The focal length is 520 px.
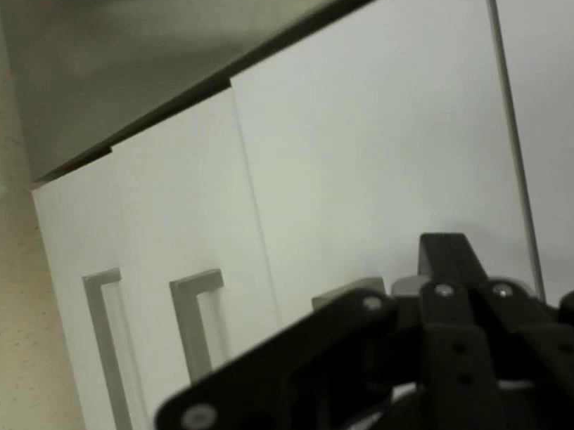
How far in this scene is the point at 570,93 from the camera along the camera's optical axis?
156 millimetres

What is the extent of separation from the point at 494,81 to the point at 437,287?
0.090 metres

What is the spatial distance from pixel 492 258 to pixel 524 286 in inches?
2.46

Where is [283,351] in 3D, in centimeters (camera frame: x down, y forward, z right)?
(2.7, 10.4, 0.0)

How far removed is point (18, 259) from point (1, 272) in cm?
2.9

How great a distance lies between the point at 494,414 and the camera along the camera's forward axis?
75mm

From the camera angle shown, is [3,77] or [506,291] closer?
[506,291]

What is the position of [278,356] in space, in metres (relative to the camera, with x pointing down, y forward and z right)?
(0.028, 0.102, -0.002)

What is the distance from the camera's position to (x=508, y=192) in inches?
6.97

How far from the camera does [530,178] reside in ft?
0.562

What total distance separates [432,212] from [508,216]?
0.102 feet

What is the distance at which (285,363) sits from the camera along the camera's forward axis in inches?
3.92

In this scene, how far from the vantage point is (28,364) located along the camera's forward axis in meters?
0.863

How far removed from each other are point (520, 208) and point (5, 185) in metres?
0.872

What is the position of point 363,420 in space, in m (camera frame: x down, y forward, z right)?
(0.047, 0.116, 0.017)

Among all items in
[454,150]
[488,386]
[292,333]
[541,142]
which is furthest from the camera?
[454,150]

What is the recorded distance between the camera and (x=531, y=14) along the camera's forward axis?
0.528 ft

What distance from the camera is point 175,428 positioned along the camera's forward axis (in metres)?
0.085

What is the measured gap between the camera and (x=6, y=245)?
866 millimetres

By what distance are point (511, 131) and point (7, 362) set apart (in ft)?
2.898

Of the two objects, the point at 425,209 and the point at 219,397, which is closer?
the point at 219,397

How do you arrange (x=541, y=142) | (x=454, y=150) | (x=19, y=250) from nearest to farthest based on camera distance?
(x=541, y=142) → (x=454, y=150) → (x=19, y=250)

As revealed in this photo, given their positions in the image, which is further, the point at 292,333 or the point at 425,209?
the point at 425,209
